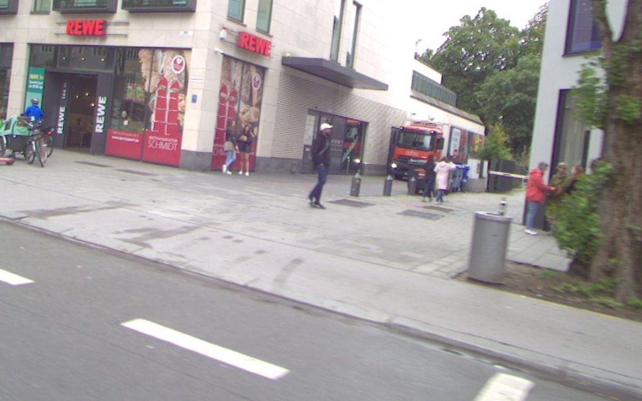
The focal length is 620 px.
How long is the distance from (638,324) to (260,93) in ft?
58.5

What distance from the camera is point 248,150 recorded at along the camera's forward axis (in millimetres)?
21341

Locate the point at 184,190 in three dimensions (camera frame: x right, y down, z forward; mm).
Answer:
(-3292, -226, 14585)

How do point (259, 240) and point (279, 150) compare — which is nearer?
point (259, 240)

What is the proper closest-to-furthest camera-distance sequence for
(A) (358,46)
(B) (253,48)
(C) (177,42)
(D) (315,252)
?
1. (D) (315,252)
2. (C) (177,42)
3. (B) (253,48)
4. (A) (358,46)

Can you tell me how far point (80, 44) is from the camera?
73.7ft

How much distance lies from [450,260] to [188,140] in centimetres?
1255

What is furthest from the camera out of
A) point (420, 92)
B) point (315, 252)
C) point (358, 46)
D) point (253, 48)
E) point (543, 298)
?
point (420, 92)

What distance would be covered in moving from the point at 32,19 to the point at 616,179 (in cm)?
2294

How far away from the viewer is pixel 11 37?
79.7 ft

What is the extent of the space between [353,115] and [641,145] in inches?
923

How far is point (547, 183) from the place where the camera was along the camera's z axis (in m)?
14.9

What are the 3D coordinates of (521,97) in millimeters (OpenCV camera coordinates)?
(19274, -9659, 61177)

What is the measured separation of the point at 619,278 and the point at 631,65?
259cm

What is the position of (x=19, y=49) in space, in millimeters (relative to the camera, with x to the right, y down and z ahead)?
(-12473, -5976, 24069)

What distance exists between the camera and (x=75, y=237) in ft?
26.0

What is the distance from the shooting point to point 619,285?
8.30 metres

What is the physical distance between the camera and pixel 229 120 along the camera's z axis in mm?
20957

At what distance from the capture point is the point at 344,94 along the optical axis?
98.0 ft

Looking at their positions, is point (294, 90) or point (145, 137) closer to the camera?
point (145, 137)

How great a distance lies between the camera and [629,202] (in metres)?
8.26

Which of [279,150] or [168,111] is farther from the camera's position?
[279,150]

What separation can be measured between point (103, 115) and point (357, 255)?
51.8 feet
